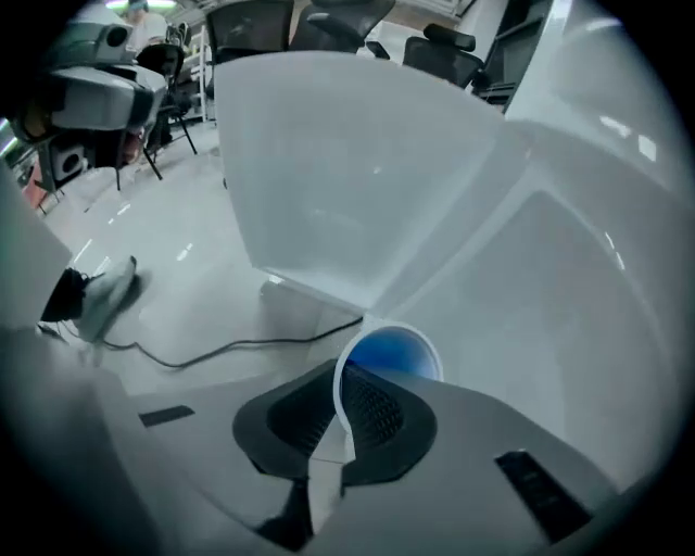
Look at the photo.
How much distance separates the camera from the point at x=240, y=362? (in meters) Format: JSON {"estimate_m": 0.276}
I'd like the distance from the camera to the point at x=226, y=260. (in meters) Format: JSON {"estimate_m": 0.389}
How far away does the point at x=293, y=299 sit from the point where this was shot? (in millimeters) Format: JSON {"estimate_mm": 376}
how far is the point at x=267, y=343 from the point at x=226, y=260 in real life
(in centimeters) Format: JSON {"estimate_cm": 26.2}
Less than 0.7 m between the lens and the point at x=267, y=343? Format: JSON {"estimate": true}
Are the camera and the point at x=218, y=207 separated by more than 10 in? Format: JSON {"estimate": true}
